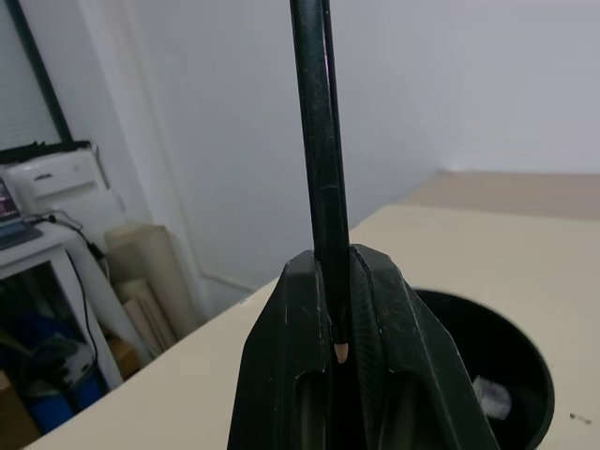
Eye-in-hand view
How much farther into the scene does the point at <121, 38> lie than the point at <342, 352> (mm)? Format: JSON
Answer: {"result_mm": 989}
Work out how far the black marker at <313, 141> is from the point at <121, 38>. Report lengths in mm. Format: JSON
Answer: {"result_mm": 1244}
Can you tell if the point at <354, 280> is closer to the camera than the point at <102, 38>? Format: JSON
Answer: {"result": true}
